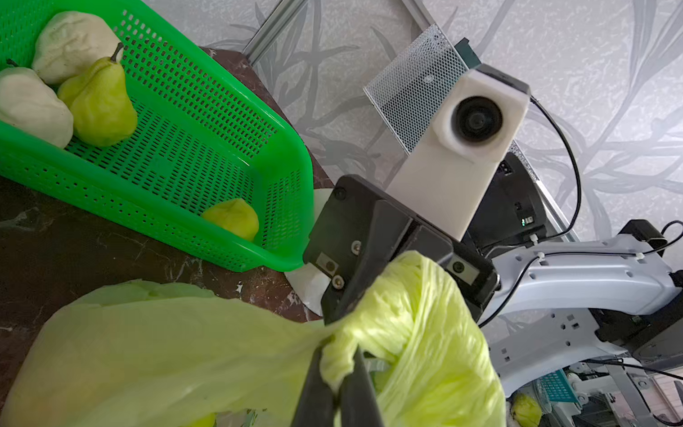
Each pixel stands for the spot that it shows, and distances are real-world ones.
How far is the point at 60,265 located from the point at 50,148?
112mm

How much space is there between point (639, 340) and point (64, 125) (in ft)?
2.001

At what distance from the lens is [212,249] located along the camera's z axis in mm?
348

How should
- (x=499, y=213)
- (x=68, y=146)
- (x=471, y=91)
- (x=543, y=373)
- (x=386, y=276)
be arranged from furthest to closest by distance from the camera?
(x=543, y=373), (x=68, y=146), (x=499, y=213), (x=471, y=91), (x=386, y=276)

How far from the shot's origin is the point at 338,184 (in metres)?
0.172

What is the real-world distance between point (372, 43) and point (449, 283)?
70.8 cm

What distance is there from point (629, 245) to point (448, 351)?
33.9 cm

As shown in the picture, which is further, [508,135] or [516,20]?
[516,20]

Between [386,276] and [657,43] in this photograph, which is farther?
[657,43]

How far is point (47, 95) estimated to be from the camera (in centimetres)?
26.0

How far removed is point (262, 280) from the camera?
17.57 inches

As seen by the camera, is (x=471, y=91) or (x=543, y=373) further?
(x=543, y=373)

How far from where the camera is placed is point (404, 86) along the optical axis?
58.9 centimetres

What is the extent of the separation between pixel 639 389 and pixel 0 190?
1.175 meters

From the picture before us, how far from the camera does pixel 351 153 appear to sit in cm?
79.8

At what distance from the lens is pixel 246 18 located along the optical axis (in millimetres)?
665

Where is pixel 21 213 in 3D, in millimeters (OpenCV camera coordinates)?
(-287, -1, 268)

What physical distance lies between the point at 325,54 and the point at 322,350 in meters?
0.763

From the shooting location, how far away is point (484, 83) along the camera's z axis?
0.426 feet

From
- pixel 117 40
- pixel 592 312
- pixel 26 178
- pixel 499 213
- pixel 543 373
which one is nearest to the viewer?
pixel 499 213

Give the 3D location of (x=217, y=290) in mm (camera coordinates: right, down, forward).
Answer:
(-155, 89, 383)

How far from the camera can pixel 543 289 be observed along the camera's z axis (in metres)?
0.292

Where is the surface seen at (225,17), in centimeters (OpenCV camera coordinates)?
(-24.9, -39.4, 61.7)
